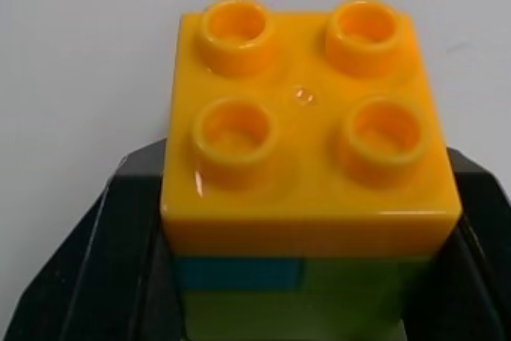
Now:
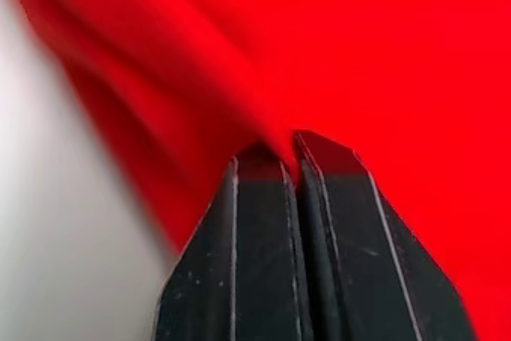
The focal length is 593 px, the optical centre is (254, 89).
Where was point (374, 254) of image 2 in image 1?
on the gripper
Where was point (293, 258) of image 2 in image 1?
on the gripper
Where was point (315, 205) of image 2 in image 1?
on the gripper
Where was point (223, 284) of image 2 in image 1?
on the gripper
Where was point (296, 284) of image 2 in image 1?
on the gripper
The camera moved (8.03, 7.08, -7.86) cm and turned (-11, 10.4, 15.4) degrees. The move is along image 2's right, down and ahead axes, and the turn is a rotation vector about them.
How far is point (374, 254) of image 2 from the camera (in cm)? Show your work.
Match in image 1: it moves with the camera, so can't triangulate
Depth by eye ~ 6.5 cm
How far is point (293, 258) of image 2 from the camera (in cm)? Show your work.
Match in image 1: it moves with the camera, so can't triangulate
Depth by eye ~ 6.3 cm
